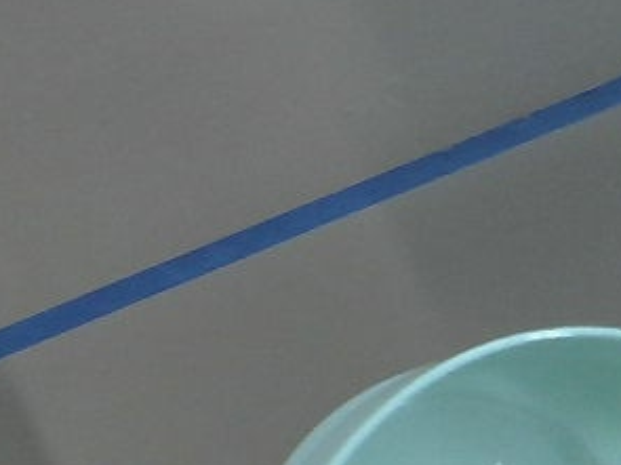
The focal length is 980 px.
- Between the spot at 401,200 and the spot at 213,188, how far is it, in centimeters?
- roughly 6.9 centimetres
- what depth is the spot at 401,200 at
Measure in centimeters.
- roughly 36.7 centimetres
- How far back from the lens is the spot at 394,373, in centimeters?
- roughly 35.5 centimetres
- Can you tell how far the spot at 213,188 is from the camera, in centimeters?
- roughly 35.7 centimetres
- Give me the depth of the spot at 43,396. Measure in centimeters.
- roughly 33.4 centimetres
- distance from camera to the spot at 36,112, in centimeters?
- roughly 35.2 centimetres
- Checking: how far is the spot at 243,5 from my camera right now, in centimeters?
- roughly 37.2 centimetres
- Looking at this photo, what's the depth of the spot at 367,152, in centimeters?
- roughly 36.9 centimetres
